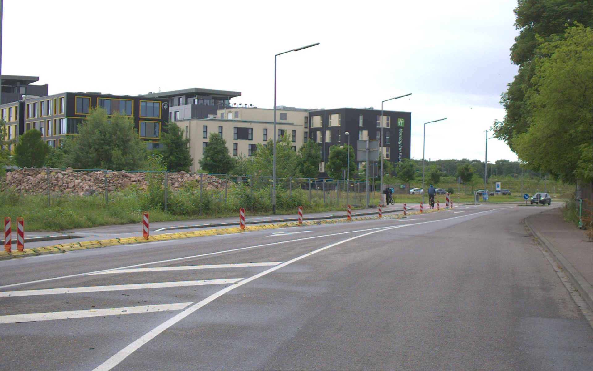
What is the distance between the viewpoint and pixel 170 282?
1540 centimetres

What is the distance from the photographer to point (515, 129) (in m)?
51.5

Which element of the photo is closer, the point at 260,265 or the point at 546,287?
the point at 546,287

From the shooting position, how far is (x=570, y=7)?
4860 centimetres

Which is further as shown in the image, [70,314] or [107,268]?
[107,268]

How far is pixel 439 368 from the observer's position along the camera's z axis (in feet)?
30.2

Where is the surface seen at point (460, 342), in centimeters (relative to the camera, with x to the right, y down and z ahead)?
(167, 160, 1063)

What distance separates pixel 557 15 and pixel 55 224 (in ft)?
90.7

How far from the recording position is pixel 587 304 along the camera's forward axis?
1462 centimetres

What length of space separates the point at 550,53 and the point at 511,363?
4023 centimetres

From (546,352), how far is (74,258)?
11722 millimetres

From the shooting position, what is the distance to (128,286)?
14.7 meters

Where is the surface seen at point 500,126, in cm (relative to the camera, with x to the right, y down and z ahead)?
(1036, -275, 5334)

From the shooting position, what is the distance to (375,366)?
910cm

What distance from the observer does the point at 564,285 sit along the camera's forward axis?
1718 cm

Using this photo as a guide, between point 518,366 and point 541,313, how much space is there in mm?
4115

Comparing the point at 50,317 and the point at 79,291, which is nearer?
the point at 50,317

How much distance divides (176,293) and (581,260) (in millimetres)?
10996

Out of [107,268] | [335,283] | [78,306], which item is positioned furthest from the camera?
[107,268]

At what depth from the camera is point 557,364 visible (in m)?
9.66

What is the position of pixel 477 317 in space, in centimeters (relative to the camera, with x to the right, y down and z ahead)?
(221, 162, 1279)

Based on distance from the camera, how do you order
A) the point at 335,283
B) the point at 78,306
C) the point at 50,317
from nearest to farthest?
the point at 50,317 < the point at 78,306 < the point at 335,283

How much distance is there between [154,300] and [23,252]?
348 inches
